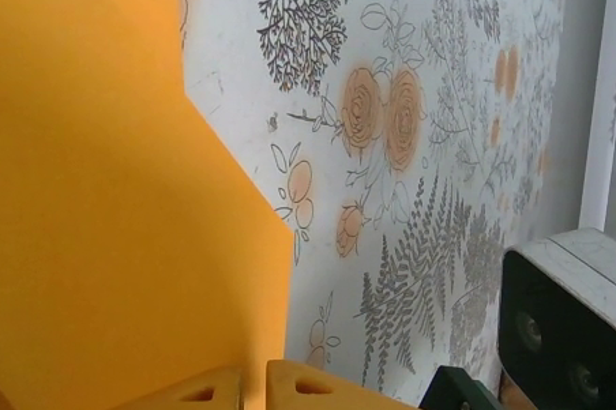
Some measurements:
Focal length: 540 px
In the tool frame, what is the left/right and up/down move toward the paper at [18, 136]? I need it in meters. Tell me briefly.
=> 0.032 m to the left and 0.047 m up.
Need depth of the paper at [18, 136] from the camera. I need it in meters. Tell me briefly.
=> Roughly 0.072 m.
